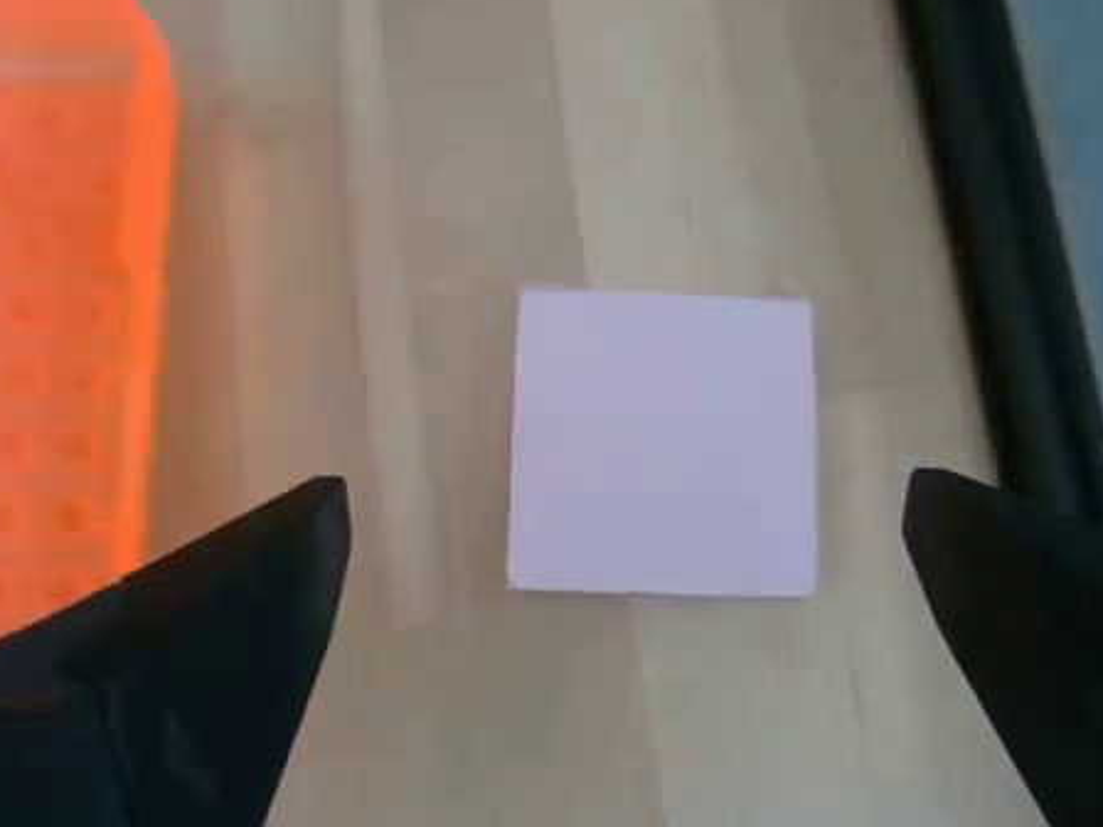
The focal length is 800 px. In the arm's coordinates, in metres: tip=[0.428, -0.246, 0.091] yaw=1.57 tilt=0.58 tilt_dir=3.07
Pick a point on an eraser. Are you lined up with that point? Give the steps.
Eraser: at (665, 441)
Going straight down, the gripper lands at: (587, 540)
Offset right in the image ≈ 0.020 m
Offset up in the image ≈ 0.025 m
Image right, in the arm's axes = (cos(yaw), sin(yaw)) = (cos(1.57), sin(1.57)) = (0.001, 1.000)
Image up, in the arm's axes = (-sin(yaw), cos(yaw)) = (-1.000, 0.001)
Move = offset right × image right + offset up × image up = 0.020 × (0.001, 1.000) + 0.025 × (-1.000, 0.001) = (-0.025, 0.020) m
Goal = tip + move = (0.428, -0.246) + (-0.025, 0.020) = (0.403, -0.226) m
Length of the move = √((-0.025)² + 0.020²) = 0.032 m
Lined up (within 0.02 m)? 0.032 ≥ 0.02, so no
